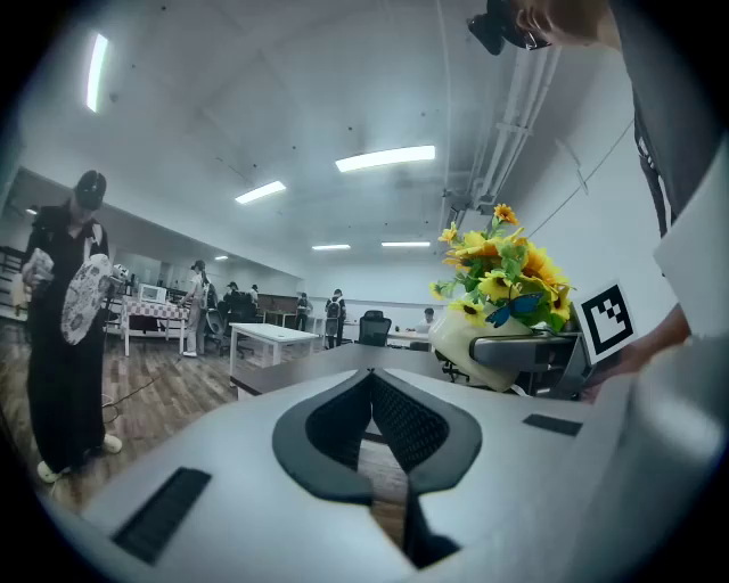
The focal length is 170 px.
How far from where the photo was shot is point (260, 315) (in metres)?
6.292

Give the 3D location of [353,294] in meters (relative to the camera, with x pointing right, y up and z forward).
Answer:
(-0.377, -0.203, 5.766)

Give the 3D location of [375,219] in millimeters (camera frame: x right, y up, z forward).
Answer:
(263, 1736, 4115)

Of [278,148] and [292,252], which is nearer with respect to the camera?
[278,148]

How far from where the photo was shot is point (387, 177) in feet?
8.886

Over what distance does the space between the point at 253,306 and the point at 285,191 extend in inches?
101.52

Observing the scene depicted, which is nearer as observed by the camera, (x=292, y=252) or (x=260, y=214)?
(x=260, y=214)

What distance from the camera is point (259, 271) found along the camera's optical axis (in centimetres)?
700.4

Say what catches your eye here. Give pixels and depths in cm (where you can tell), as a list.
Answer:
- pot [465,341]: 15.8 cm
- sunflowers [501,267]

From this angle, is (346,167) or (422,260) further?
(422,260)

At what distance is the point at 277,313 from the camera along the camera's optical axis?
6.161 meters

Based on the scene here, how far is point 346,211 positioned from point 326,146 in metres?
1.732

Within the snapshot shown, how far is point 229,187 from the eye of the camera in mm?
2988

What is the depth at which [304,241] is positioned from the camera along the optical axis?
5.894m

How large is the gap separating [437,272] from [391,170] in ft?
11.409

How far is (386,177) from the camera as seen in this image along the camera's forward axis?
106.76 inches

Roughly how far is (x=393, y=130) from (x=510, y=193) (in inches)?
82.57

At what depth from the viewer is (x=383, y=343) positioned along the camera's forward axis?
243.4 cm
